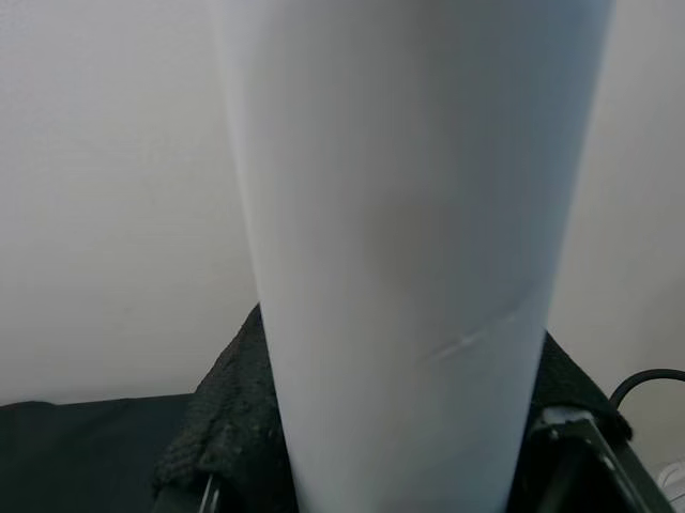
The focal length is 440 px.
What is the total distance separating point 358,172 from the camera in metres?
0.050

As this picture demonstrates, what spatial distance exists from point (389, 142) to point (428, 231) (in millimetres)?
11

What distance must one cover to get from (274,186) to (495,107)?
0.090 ft

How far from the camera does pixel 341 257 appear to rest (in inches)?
2.15

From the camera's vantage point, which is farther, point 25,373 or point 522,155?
point 25,373

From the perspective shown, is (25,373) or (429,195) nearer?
(429,195)

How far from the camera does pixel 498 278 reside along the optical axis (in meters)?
0.055

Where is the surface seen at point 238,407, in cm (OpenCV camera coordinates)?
(-1.5, 2.1, 6.1)

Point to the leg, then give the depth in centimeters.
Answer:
(412, 236), 5.2 centimeters

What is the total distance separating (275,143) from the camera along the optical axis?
0.173 feet

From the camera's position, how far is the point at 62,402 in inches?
16.06

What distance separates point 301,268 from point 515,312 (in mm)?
29

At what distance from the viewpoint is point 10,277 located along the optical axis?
0.337 meters

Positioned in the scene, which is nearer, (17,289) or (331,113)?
(331,113)

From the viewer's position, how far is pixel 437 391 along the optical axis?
0.195 ft

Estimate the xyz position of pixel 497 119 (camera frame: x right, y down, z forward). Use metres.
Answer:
(0.016, -0.015, 0.048)

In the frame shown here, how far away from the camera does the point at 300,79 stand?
48 millimetres
